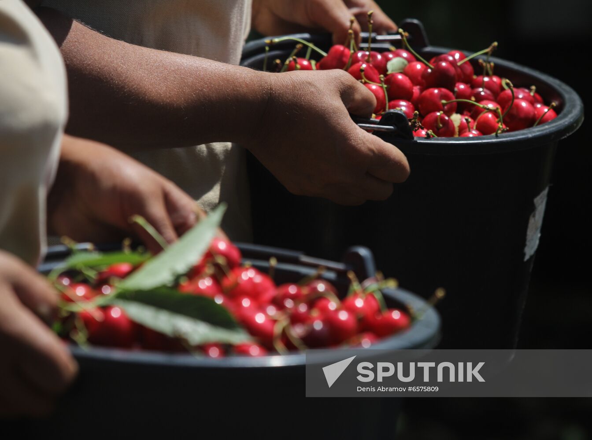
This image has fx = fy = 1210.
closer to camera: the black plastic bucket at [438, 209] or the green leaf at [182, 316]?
green leaf
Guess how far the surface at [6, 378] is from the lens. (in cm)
65.3
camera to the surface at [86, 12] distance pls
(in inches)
41.0
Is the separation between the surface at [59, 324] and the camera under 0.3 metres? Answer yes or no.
No.
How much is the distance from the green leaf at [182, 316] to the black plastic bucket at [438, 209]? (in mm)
433
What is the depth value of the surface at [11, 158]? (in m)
0.714
